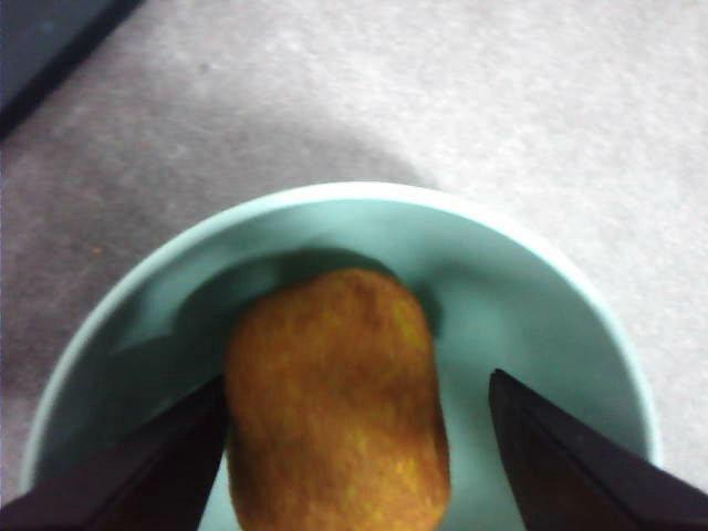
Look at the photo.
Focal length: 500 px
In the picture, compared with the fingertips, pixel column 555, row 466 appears lower.
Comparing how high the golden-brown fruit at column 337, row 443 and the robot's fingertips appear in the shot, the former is lower.
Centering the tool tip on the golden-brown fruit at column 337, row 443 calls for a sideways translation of 6 mm left.
